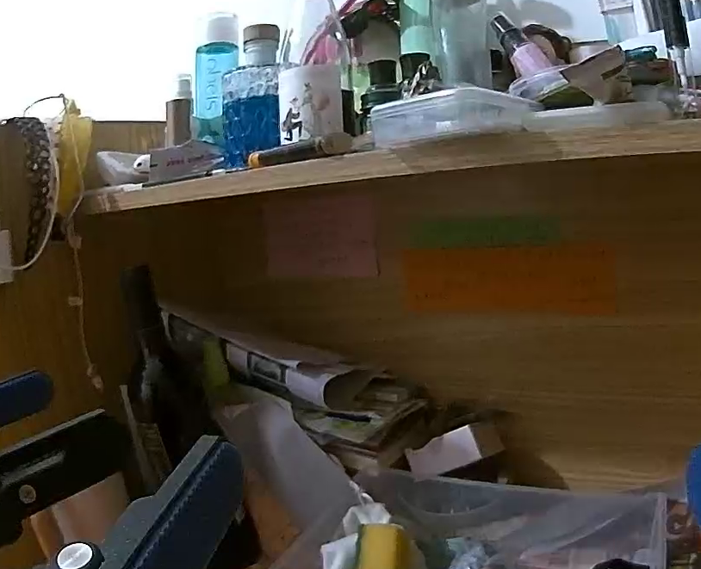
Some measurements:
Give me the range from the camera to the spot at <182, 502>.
9.3 centimeters
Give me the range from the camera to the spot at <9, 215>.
40.9 centimeters
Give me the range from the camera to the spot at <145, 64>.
73.6 centimeters
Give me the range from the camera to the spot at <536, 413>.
47.9 centimeters
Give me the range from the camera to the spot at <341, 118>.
34.1 centimeters
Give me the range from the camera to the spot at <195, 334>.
50.9 centimeters
